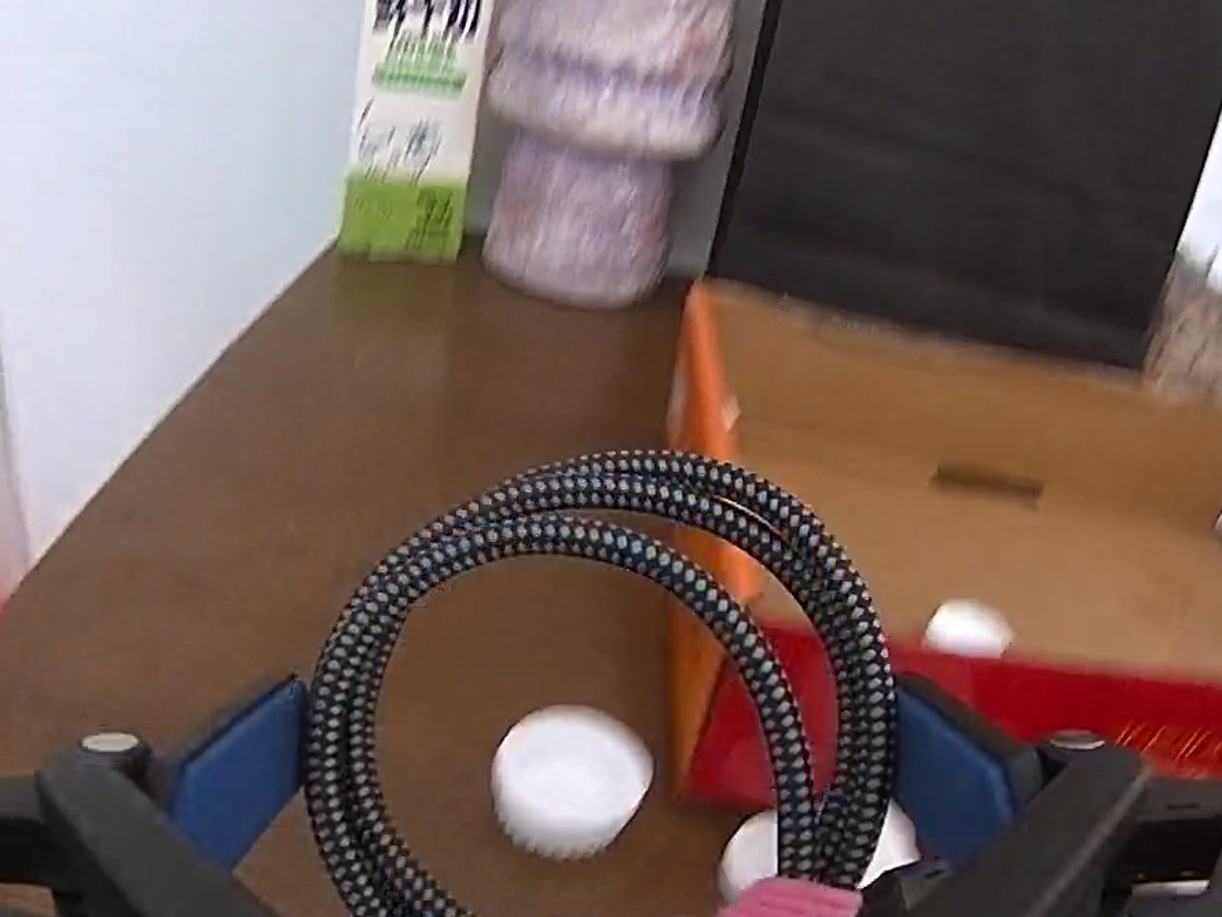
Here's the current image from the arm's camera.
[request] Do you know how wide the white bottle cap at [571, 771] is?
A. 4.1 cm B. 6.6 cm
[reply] A. 4.1 cm
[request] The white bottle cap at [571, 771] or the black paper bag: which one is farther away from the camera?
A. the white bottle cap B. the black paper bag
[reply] B. the black paper bag
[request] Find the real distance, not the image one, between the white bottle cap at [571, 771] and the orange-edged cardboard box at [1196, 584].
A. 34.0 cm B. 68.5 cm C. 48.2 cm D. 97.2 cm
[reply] A. 34.0 cm
